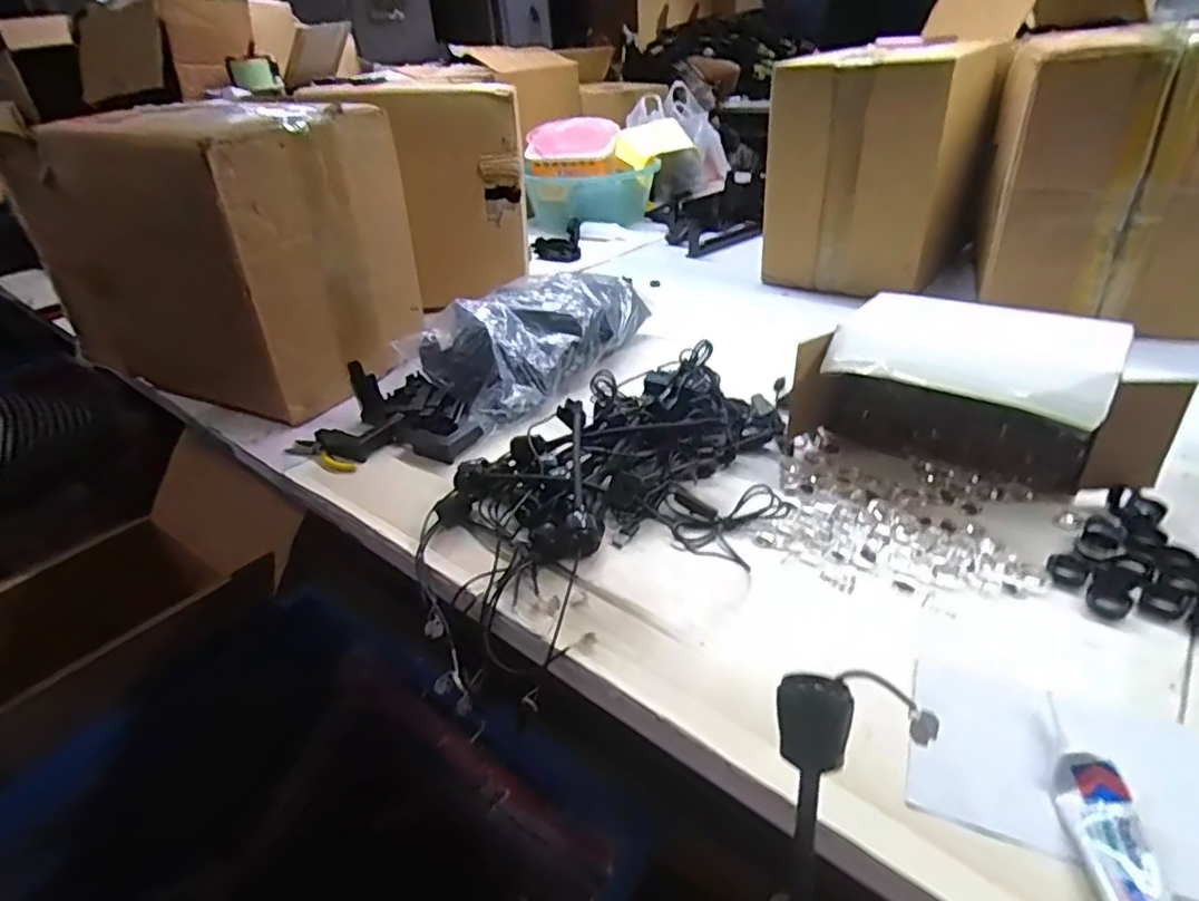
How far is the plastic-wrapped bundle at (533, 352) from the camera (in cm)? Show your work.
Edge pixels: (455, 396), (622, 278)
True size ≈ 28.8 cm
Size in the image = sqrt((622 - 455)^2 + (396 - 278)^2) = 204 px
Focal length ≈ 650 px
Distance = focal length * true size / size in the image = 650 * 28.8 / 204 = 91.8 cm
